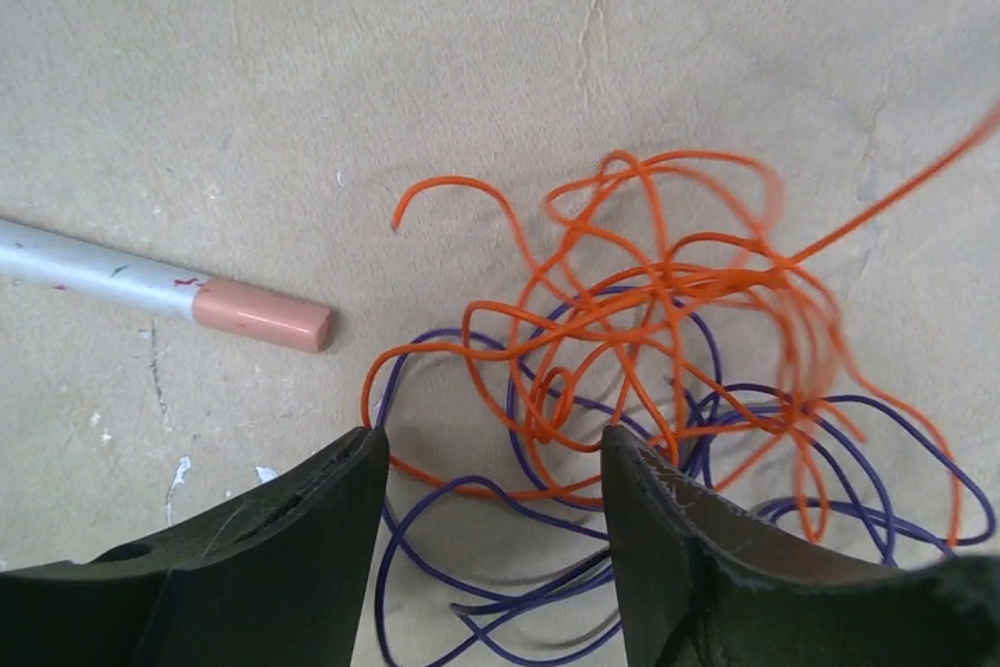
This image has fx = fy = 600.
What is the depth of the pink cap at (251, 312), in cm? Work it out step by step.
Physical span ≈ 3.2 cm
Opposite edges: (194, 297), (326, 332)
Apparent span = √((326 − 194)² + (332 − 297)²) = 137 px
Distance from the camera = focal length × physical span / apparent span = 600 × 3.2 / 137 = 14.0 cm
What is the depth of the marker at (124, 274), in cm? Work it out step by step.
Physical span ≈ 1.2 cm
Opposite edges: (117, 302), (130, 254)
Apparent span = √((130 − 117)² + (302 − 254)²) = 50 px
Distance from the camera = focal length × physical span / apparent span = 600 × 1.2 / 50 = 14.4 cm
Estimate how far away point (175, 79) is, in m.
0.150
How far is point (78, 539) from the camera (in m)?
0.153
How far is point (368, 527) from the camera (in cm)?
12.8
